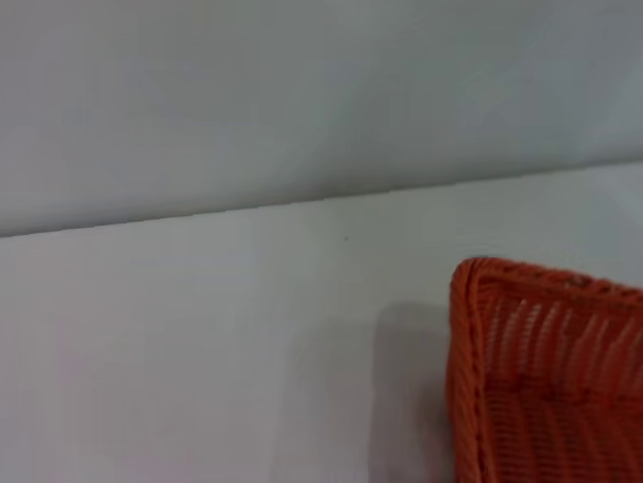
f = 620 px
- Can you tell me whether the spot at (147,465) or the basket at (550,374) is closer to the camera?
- The spot at (147,465).
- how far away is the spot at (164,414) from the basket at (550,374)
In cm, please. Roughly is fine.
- 26 centimeters.
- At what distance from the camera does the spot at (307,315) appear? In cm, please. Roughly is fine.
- 45 centimeters.
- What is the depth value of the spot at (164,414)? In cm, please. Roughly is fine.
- 37 centimeters.
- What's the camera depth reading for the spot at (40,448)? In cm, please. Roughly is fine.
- 34 centimeters.
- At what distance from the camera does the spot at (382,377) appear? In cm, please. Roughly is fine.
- 42 centimeters.
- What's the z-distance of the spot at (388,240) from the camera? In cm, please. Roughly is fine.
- 52 centimeters.
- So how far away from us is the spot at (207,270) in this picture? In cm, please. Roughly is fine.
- 45 centimeters.
